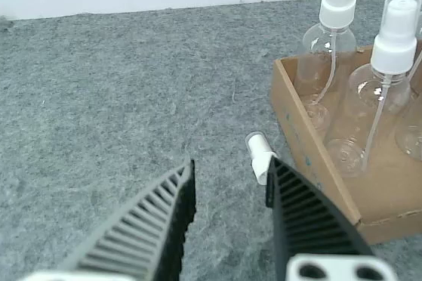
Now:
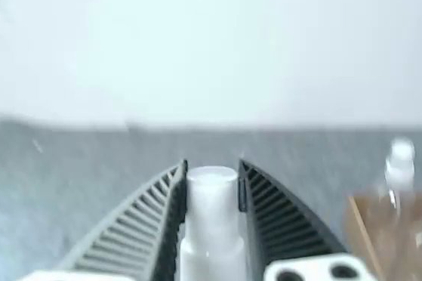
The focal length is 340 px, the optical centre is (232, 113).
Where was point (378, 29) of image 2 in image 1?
out of view
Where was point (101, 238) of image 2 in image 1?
on the gripper
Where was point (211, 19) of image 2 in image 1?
out of view
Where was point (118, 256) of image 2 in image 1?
on the gripper
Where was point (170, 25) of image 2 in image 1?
out of view
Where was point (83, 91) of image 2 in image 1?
out of view
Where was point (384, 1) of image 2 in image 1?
out of view
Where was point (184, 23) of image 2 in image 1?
out of view
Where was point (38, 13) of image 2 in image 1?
out of view
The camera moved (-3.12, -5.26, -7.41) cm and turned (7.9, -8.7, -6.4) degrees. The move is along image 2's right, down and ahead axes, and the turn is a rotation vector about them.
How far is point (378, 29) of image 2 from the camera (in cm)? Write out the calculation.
Same point in image 1: out of view, so can't triangulate
Depth by eye ≈ 55.1 cm
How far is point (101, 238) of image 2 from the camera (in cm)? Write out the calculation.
Same point in image 1: it moves with the camera, so can't triangulate
Depth by eye ≈ 8.9 cm
